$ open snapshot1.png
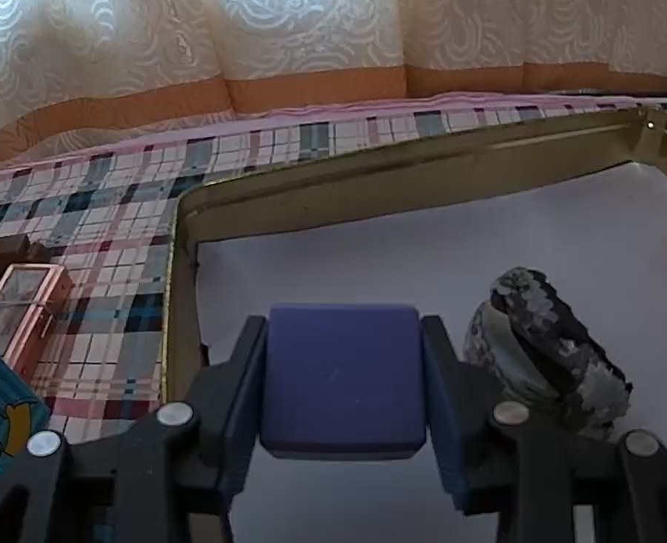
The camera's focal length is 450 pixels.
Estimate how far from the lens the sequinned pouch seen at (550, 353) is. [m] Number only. 0.12
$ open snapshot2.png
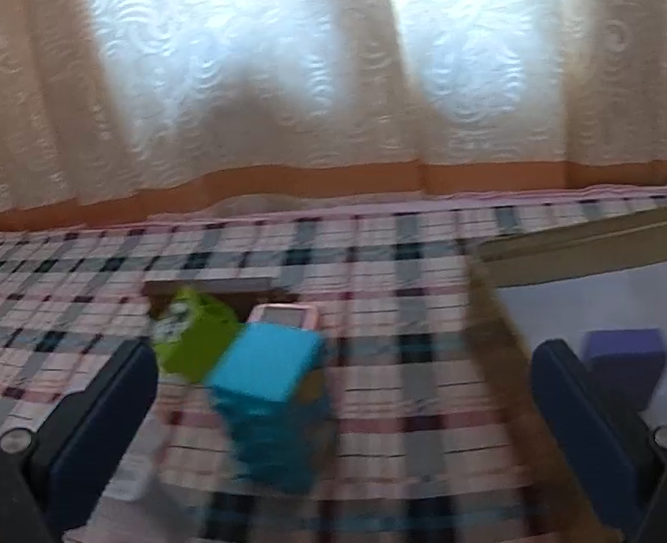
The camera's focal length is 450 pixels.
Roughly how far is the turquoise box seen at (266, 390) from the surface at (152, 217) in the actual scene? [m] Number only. 0.34
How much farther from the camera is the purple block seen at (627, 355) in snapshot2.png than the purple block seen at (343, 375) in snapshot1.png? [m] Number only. 0.05
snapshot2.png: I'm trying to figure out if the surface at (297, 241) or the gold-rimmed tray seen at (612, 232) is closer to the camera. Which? gold-rimmed tray seen at (612, 232)
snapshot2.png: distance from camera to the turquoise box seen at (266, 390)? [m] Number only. 0.15
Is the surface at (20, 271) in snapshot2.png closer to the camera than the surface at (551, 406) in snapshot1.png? nope
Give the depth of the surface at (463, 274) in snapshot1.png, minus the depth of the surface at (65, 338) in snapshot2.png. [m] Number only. -0.08
